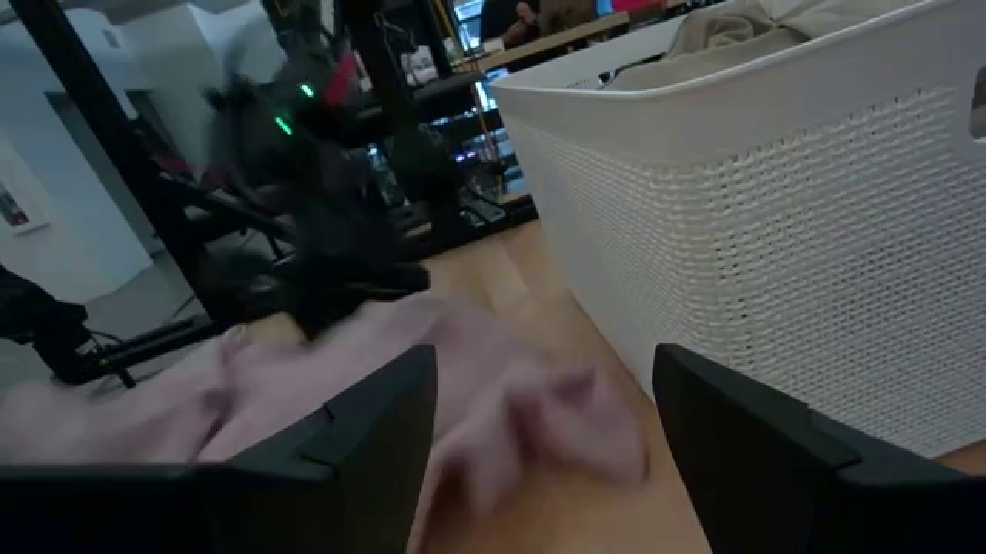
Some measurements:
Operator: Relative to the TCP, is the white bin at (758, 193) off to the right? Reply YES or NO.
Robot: YES
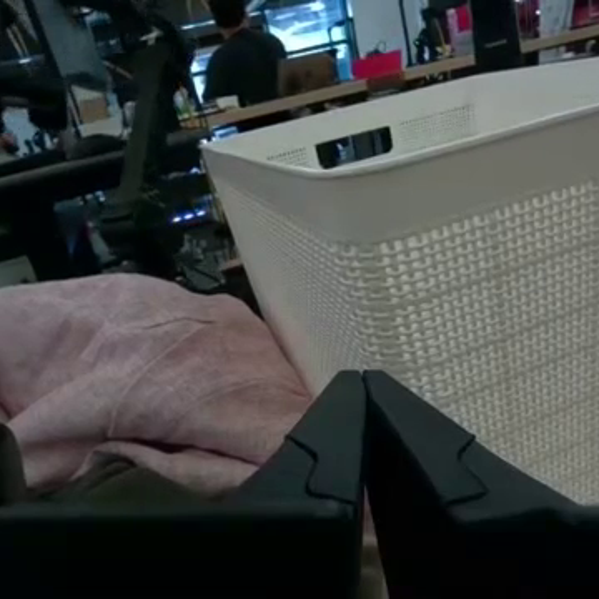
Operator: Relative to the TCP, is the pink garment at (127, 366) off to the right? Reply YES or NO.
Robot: NO
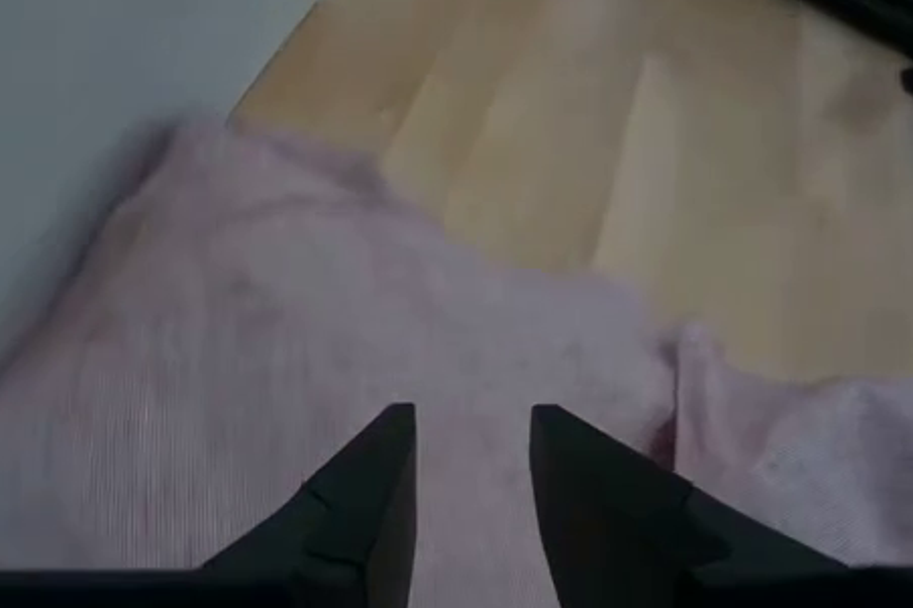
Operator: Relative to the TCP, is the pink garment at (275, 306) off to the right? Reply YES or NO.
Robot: NO
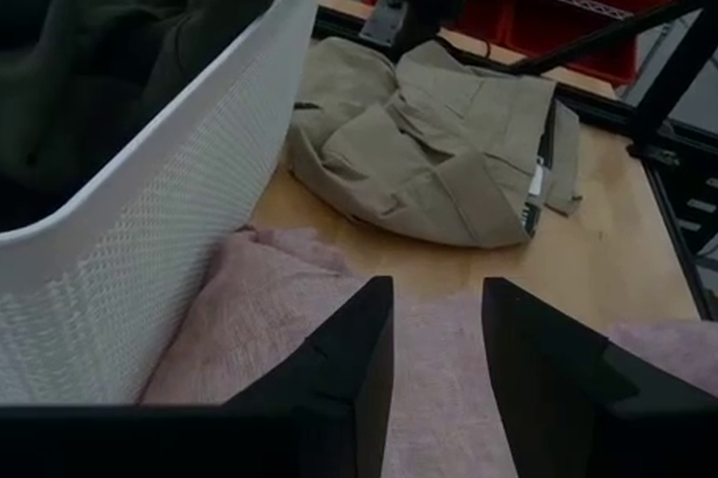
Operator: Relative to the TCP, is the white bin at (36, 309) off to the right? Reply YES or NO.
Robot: NO
